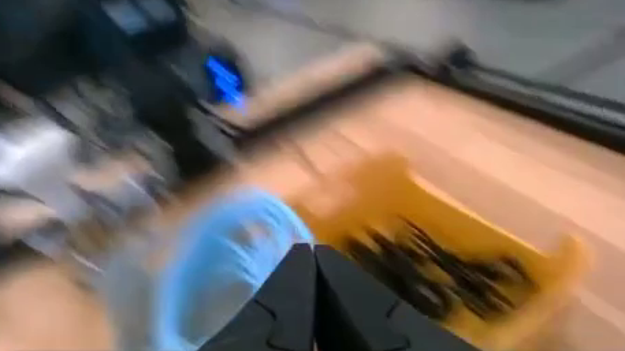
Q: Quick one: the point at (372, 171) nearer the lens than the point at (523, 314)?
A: No
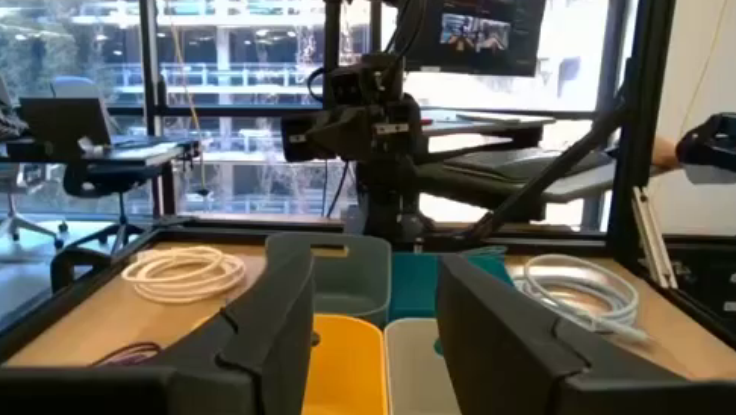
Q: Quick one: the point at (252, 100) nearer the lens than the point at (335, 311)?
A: No
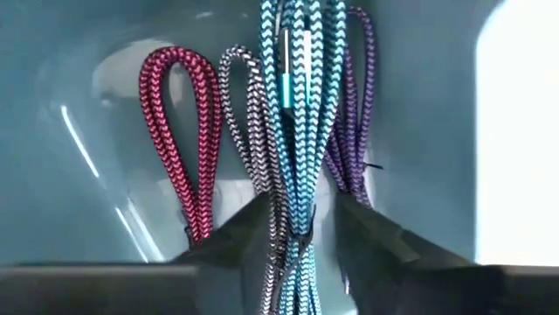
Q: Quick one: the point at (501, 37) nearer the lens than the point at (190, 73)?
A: No
